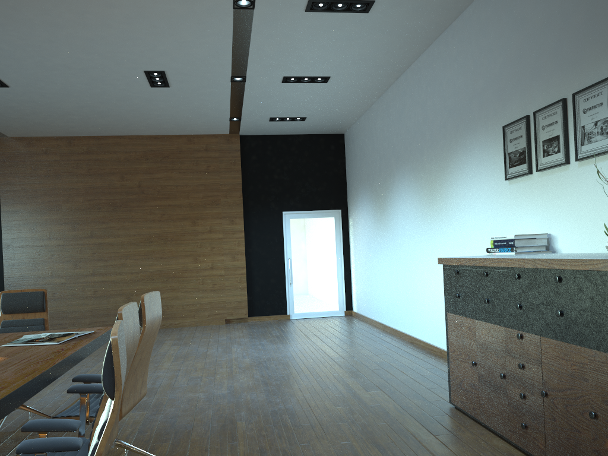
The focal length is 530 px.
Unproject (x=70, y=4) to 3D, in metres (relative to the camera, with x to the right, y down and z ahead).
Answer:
(-2.15, -2.28, 4.84)

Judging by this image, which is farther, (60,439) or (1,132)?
(1,132)

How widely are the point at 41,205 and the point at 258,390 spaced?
22.3 feet

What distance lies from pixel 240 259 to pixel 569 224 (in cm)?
719

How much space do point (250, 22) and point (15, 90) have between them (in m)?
3.80

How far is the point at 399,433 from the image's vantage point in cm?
377

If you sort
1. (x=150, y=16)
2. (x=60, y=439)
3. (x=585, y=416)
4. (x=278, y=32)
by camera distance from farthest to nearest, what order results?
(x=278, y=32) → (x=150, y=16) → (x=585, y=416) → (x=60, y=439)

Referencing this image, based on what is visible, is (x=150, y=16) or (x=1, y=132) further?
(x=1, y=132)

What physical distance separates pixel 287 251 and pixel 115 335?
899 cm

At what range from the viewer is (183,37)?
18.6ft

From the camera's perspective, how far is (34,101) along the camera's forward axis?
7682 mm

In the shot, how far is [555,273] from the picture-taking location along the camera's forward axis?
2.89 m

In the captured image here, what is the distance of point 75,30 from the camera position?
539 cm

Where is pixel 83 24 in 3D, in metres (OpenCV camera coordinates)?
(-2.20, -2.28, 5.25)

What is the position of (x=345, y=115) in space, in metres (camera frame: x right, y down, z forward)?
(0.73, -2.42, 9.30)

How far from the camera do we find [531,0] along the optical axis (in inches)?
166

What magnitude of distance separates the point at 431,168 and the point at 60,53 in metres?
4.51

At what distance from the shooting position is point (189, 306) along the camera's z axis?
1016 centimetres

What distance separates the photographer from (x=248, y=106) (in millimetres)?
8448

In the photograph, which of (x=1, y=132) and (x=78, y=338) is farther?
(x=1, y=132)

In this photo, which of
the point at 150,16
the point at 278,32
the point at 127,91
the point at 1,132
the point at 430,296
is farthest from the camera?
the point at 1,132

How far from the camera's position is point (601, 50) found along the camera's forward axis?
3482 millimetres

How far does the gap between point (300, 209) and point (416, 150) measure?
408cm
